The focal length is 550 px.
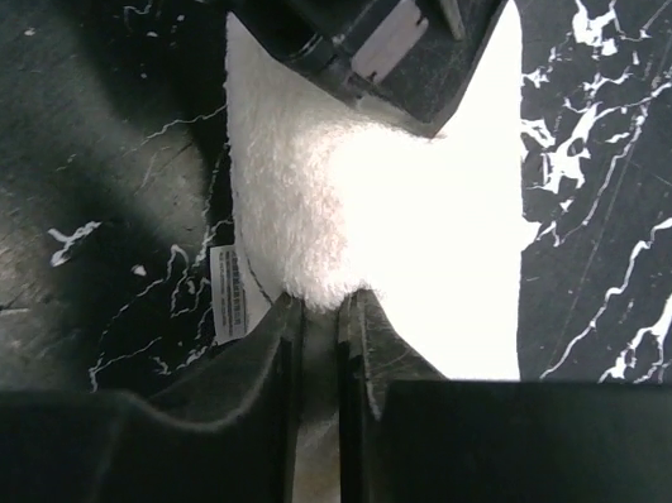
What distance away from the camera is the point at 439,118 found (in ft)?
0.44

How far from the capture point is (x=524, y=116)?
0.20m

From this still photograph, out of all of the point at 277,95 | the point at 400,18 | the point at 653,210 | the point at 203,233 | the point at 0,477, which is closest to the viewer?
the point at 0,477

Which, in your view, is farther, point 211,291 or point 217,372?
point 211,291

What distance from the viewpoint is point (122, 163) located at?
0.15 meters

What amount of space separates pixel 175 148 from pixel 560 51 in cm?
14.4

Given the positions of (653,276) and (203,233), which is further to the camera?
(653,276)

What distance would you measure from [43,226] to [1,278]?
0.02 meters

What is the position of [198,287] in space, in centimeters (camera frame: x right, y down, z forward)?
(-4.1, 1.1, 16.6)

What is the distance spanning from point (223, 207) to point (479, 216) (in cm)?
7.5

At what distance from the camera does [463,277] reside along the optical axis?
153mm

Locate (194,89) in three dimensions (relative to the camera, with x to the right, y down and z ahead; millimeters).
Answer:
(-40, -46, 156)

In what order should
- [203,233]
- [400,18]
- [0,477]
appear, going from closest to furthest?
[0,477], [400,18], [203,233]

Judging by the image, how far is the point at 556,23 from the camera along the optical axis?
7.79 inches

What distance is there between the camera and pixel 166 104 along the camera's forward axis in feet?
0.51

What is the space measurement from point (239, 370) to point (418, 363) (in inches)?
1.14

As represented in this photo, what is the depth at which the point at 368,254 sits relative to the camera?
5.28 inches

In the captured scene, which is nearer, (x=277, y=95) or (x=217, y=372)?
(x=217, y=372)

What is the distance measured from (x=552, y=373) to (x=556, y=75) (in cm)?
12.0

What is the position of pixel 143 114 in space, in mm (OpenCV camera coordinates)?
(-53, -38, 153)

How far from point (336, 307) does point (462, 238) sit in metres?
0.04

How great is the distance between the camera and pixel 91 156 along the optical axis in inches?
5.90

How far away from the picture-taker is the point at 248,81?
0.13 meters
